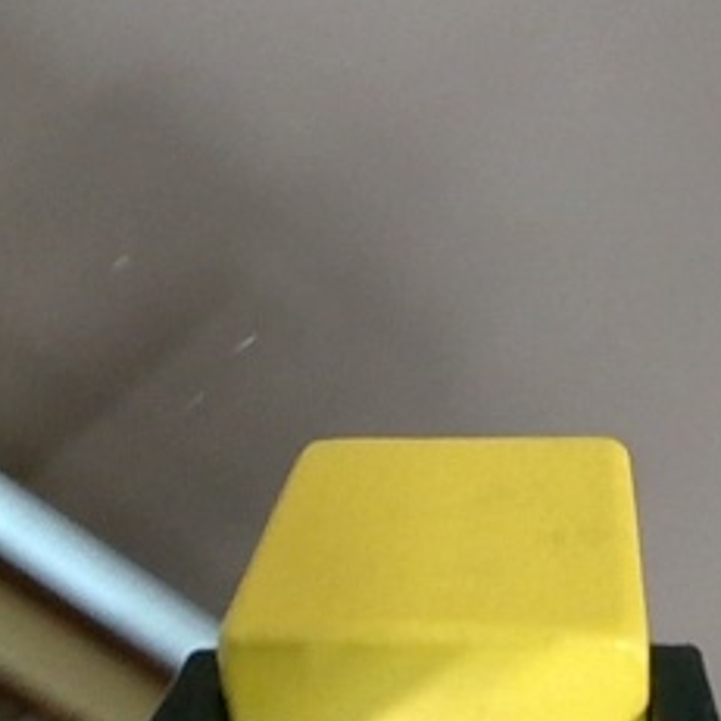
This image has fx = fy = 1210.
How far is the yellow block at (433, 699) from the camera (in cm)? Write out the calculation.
Real size ≈ 4.9 cm
Opposite edges: (229, 699), (647, 699)
Size in pixels = 647 - 229 = 418 px
Depth = focal length × real size / size in pixels = 1210 × 4.9 / 418 = 14.2 cm
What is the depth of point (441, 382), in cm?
48.3
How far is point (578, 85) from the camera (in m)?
0.446
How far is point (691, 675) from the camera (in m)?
0.149
